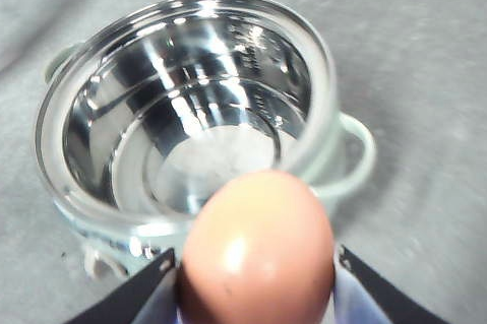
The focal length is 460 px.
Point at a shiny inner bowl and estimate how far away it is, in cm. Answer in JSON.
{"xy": [197, 101], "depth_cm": 46.8}
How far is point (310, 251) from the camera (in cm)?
11.2
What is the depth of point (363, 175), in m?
0.302
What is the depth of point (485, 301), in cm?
35.9
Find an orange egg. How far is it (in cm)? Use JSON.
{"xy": [255, 281], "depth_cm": 10.5}
